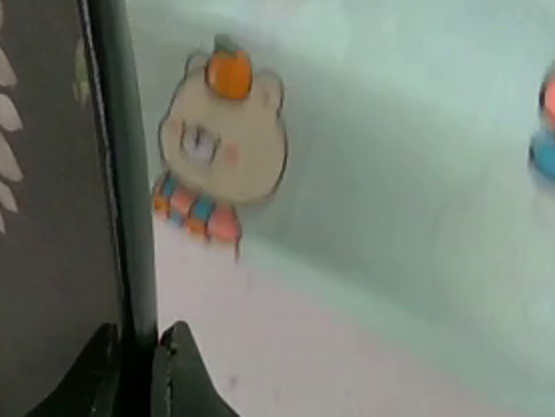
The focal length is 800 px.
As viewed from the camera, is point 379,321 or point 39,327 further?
point 379,321

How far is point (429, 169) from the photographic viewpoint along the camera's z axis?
11.17 inches

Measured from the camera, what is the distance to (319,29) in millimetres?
308

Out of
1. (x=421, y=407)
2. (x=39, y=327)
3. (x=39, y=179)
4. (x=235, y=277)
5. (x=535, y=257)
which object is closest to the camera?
(x=39, y=179)

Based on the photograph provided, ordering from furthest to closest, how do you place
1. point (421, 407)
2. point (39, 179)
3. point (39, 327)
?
point (421, 407), point (39, 327), point (39, 179)

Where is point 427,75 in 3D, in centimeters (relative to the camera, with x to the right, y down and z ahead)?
(5.1, -4.5, 28.1)

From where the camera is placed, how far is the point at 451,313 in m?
0.282

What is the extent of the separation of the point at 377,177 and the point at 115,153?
0.172 metres

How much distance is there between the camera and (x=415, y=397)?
294 mm

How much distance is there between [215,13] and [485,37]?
0.123 metres

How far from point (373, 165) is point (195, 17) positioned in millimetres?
111

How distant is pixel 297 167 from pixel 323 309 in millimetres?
57

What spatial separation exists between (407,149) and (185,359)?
0.186 m

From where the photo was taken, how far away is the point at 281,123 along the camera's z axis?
1.062ft

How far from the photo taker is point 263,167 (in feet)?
1.085

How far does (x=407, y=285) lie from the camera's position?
0.292 m

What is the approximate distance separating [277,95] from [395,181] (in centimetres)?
6.4

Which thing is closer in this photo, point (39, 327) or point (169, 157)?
point (39, 327)

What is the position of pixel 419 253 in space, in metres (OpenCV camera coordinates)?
(0.049, 0.016, 0.288)

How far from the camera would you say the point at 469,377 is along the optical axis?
0.279 m

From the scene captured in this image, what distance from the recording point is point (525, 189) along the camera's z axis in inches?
10.35

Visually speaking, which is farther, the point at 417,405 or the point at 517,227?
the point at 417,405

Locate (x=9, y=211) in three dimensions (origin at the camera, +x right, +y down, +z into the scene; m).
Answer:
(-0.067, 0.001, 0.191)
